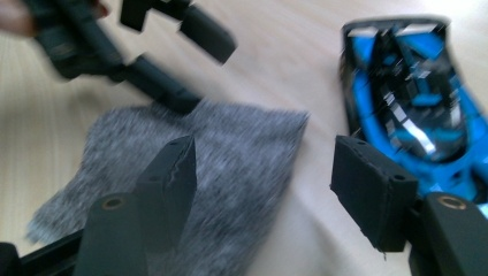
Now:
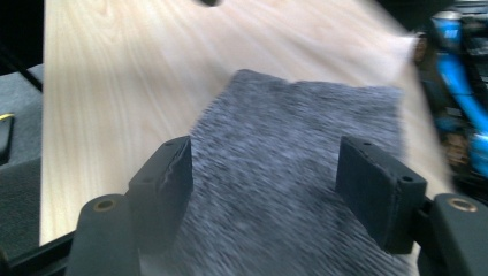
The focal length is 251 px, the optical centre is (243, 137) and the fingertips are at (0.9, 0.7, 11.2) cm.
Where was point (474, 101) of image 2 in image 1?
[376, 124]
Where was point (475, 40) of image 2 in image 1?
[387, 59]
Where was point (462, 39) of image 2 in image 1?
[372, 58]
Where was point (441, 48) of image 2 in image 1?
[355, 67]
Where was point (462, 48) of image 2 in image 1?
[371, 68]
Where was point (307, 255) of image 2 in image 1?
out of view
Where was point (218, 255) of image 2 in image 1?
out of view
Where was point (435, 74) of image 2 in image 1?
[349, 94]
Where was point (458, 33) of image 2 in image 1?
[370, 52]
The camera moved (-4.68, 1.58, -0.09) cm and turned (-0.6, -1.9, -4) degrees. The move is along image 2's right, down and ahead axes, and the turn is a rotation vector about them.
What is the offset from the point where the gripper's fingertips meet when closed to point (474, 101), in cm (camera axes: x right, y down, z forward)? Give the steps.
In image 1: (376, 124)
Lens distortion: small
Corrected for the turn = (376, 124) rotated by (0.6, 1.9, 4) degrees = (388, 131)
Disparity in x = 388 - 474 = -86 px
Pixels from centre = 388 - 243 = 145 px
Depth = (focal length * move right - pixels from centre * move ahead) / disparity = (251 * (-4.68) - 145 * (-0.09)) / (-86) = (-1174.68 - (-13.05)) / (-86) = -1161.63 / (-86) = 13.5 cm
Right of the camera ≈ 12.6 cm
Down from the camera ≈ -2.0 cm
Offset = (right, down, depth) - fingertips = (12.6, -2.0, 13.5) - (0.9, 0.7, 11.2) = (11.7, -2.7, 2.3) cm
Between the fingers? no
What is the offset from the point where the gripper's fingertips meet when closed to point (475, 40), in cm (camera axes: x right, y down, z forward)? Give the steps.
In image 1: (387, 59)
Lens distortion: small
Corrected for the turn = (387, 59) rotated by (0.6, 1.9, 4) degrees = (404, 65)
Disparity in x = 404 - 475 = -71 px
Pixels from centre = 404 - 243 = 161 px
Depth = (focal length * move right - pixels from centre * move ahead) / disparity = (251 * (-4.68) - 161 * (-0.09)) / (-71) = (-1174.68 - (-14.49)) / (-71) = -1160.19 / (-71) = 16.3 cm
Right of the camera = (x - centre x) * depth / focal length = (475 - 243) * 16.3 / 251 = 15.1 cm
Down from the camera = (y - centre y) * depth / focal length = (40 - 137) * 16.3 / 251 = -6.3 cm
Offset = (right, down, depth) - fingertips = (15.1, -6.3, 16.3) - (0.9, 0.7, 11.2) = (14.2, -7.0, 5.1) cm
Between the fingers? no
